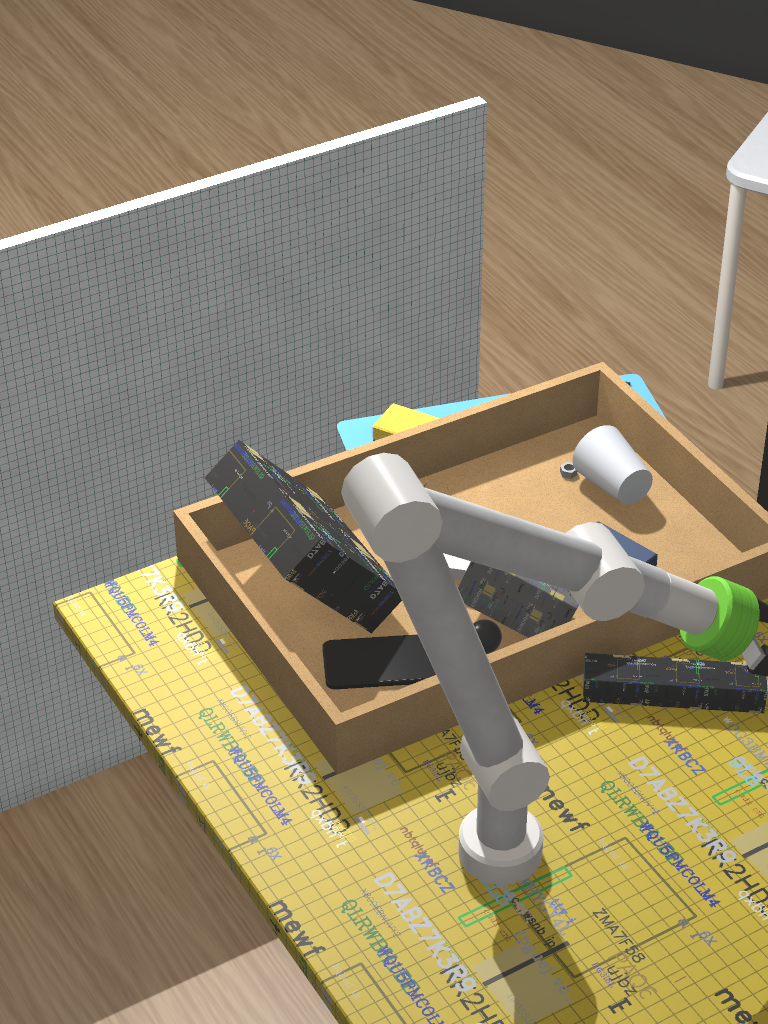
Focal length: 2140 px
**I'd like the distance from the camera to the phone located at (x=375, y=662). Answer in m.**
2.38

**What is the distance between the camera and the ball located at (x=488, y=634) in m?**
2.38

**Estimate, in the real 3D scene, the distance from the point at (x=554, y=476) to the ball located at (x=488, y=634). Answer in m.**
0.34

